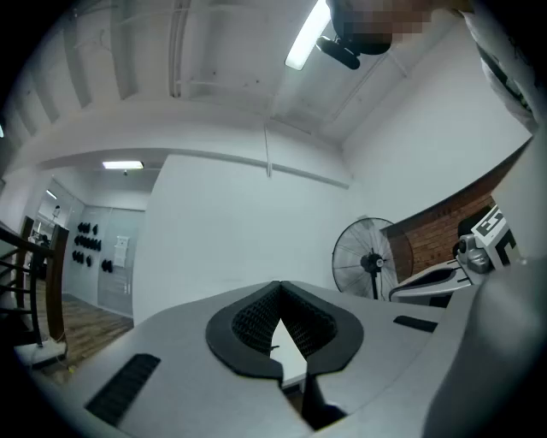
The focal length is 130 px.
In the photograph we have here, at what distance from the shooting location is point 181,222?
2.717 feet

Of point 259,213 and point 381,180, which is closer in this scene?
point 259,213

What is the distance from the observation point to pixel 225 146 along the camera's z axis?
1.186 meters

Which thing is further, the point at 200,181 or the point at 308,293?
the point at 200,181

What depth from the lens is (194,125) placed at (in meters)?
1.162

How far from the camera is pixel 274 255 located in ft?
3.261

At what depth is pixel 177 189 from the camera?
90.4 centimetres

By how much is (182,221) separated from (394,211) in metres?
2.131

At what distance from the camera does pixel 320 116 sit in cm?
174.8

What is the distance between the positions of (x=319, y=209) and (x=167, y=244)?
4.640 feet

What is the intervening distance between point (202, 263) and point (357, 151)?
252.9cm

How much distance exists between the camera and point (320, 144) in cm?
190.5

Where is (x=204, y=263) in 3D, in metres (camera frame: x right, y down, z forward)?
(-0.487, 0.302, 0.789)

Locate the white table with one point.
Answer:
(284, 346)

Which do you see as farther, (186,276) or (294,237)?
(294,237)

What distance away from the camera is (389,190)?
1.297m

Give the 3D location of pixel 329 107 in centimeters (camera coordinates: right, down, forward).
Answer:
(84.5, -177.6, 159.1)

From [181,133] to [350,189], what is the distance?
2295 mm
